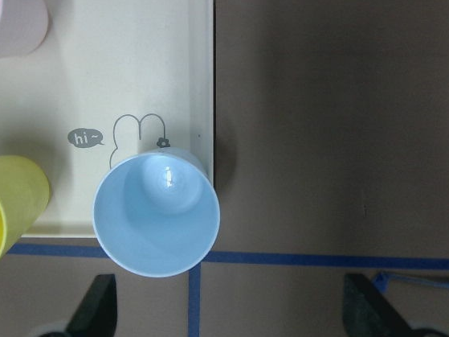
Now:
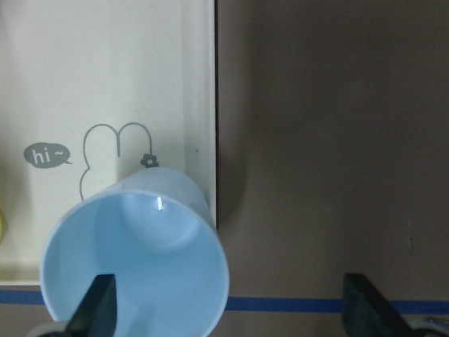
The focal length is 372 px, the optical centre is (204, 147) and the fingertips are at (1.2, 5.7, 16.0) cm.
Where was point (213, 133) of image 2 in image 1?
[211, 122]
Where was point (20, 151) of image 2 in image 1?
[65, 135]
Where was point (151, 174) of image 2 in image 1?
[165, 150]
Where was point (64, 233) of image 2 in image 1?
[106, 186]
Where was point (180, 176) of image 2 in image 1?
[186, 152]
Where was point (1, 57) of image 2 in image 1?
[53, 64]
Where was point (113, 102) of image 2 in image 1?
[137, 98]
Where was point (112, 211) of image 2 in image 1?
[135, 179]
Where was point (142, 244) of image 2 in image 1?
[157, 206]
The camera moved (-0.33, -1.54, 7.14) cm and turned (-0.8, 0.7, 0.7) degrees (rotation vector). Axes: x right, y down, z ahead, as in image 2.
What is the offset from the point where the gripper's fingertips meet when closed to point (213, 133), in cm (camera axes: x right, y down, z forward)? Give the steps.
In image 1: (211, 122)
Lens distortion: small
Without the rotation = (211, 122) rotated by (0.8, -0.7, -0.7) degrees = (206, 117)
Shift in y = 117 - 133 = -16 px
Pixels from centre = 117 - 147 = -30 px
Depth = (focal length * move down - pixels from centre * move ahead) / shift = (372 * (-1.54) - (-30) * 7.14) / (-16) = (-572.88 - (-214.2)) / (-16) = -358.68 / (-16) = 22.4 cm
Right of the camera = (x - centre x) * depth / focal length = (213 - 204) * 22.4 / 372 = 0.5 cm
Down from the camera = (y - centre y) * depth / focal length = (133 - 147) * 22.4 / 372 = -0.8 cm
From the fingertips = (right, down, depth) - fingertips = (0.5, -0.8, 22.4) - (1.2, 5.7, 16.0) = (-0.7, -6.5, 6.4) cm
Between the fingers? no
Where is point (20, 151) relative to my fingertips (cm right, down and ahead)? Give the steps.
In image 1: (65, 135)
Lens distortion: small
Without the rotation = (65, 135) rotated by (0.8, -0.7, -0.7) degrees = (60, 131)
Shift in x = 60 - 20 = 40 px
Pixels from centre = 60 - 204 = -144 px
Depth = (focal length * move right - pixels from centre * move ahead) / shift = (372 * (-0.33) - (-144) * 7.14) / 40 = (-122.76 - (-1028.16)) / 40 = 905.4 / 40 = 22.6 cm
Right of the camera = (x - centre x) * depth / focal length = (20 - 204) * 22.6 / 372 = -11.2 cm
Down from the camera = (y - centre y) * depth / focal length = (151 - 147) * 22.6 / 372 = 0.2 cm
From the fingertips = (right, down, depth) - fingertips = (-11.2, 0.2, 22.6) - (1.2, 5.7, 16.0) = (-12.4, -5.5, 6.6) cm
Between the fingers? no
